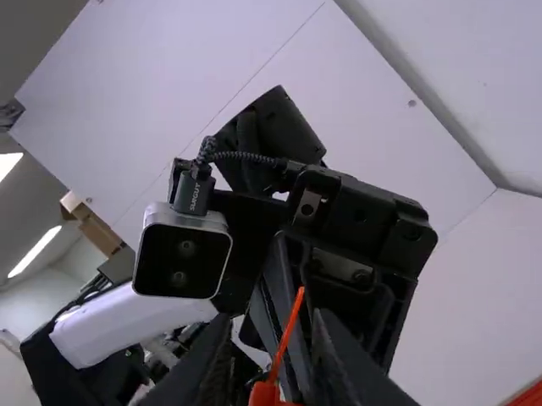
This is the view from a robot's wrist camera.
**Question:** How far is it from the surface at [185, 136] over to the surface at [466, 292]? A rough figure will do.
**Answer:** It comes to 692 mm.

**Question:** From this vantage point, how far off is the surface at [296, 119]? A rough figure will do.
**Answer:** 226 mm, roughly.

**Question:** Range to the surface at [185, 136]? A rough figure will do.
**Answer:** It's about 801 mm away.

